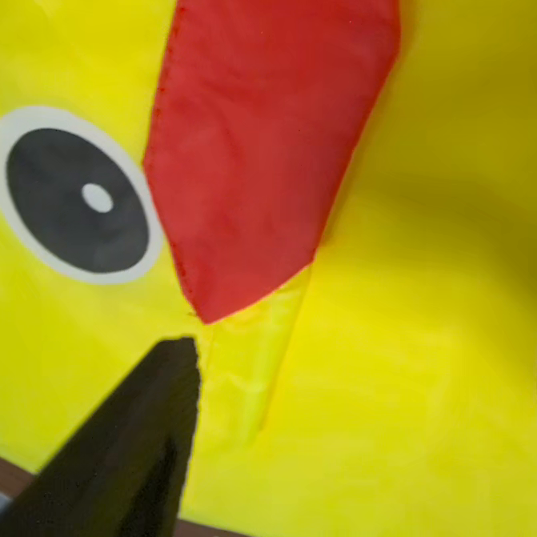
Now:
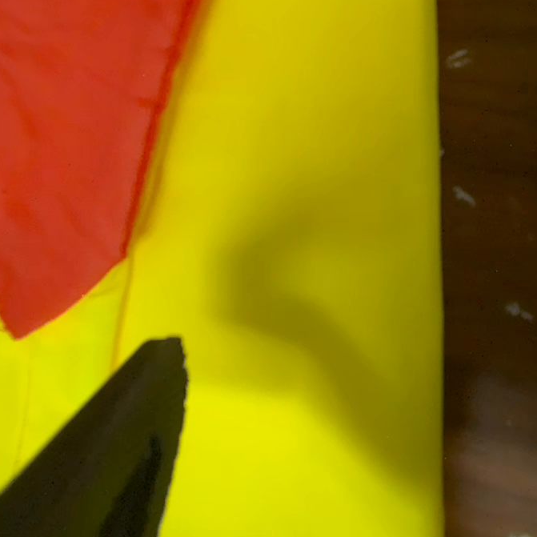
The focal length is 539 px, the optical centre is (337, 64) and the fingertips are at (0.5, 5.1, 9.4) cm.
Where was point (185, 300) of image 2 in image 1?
[352, 300]
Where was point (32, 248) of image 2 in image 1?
[227, 249]
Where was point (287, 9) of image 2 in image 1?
[460, 67]
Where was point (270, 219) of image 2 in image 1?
[438, 235]
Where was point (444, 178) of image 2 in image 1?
out of view
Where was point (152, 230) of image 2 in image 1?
[331, 241]
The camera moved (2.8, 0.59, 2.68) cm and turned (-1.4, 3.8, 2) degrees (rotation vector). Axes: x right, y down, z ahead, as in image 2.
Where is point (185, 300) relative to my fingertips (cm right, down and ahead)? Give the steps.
In image 1: (352, 300)
Lens distortion: small
With the camera's turn undone = (352, 300) rotated by (1.4, -3.8, -2) degrees = (324, 284)
Parallax in x = 324 - 185 = 139 px
Pixels from centre = 324 - 337 = -13 px
Depth = (focal length * move right - pixels from centre * move ahead) / parallax = (539 * 2.8 - (-13) * 2.68) / 139 = (1509.2 - (-34.84)) / 139 = 1544.04 / 139 = 11.1 cm
Right of the camera ~ -3.2 cm
Down from the camera ~ 4.6 cm
From the fingertips = (right, down, depth) - fingertips = (-3.2, 4.6, 11.1) - (0.5, 5.1, 9.4) = (-3.7, -0.5, 1.7) cm
Between the fingers? no
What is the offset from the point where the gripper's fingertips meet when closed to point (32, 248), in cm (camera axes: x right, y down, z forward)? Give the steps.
In image 1: (227, 249)
Lens distortion: small
With the camera's turn undone = (227, 249) rotated by (1.4, -3.8, -2) degrees = (197, 241)
Parallax in x = 197 - 32 = 165 px
Pixels from centre = 197 - 337 = -140 px
Depth = (focal length * move right - pixels from centre * move ahead) / parallax = (539 * 2.8 - (-140) * 2.68) / 165 = (1509.2 - (-375.2)) / 165 = 1884.4 / 165 = 11.4 cm
Right of the camera ~ -6.5 cm
Down from the camera ~ 3.6 cm
From the fingertips = (right, down, depth) - fingertips = (-6.5, 3.6, 11.4) - (0.5, 5.1, 9.4) = (-7.0, -1.5, 2.0) cm
Between the fingers? no
